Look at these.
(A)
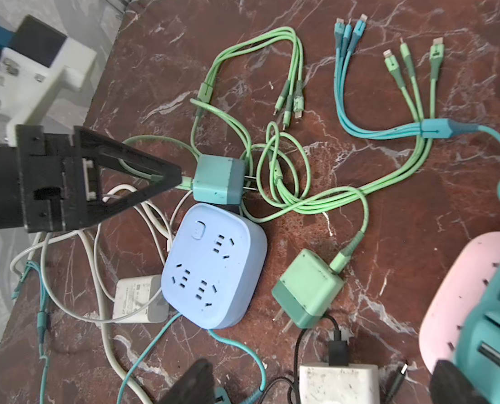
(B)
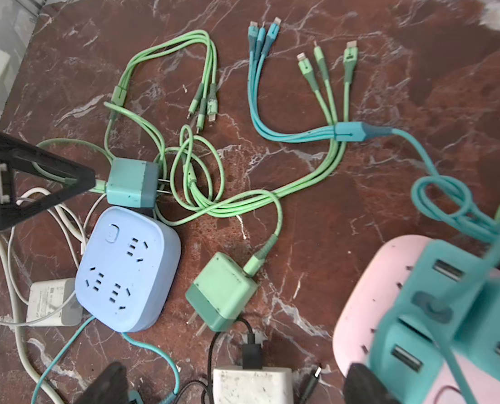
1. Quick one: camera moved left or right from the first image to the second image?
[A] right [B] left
[A] right
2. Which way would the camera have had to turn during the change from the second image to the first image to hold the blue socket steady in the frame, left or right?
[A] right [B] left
[A] right
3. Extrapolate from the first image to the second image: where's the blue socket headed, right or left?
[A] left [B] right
[A] left
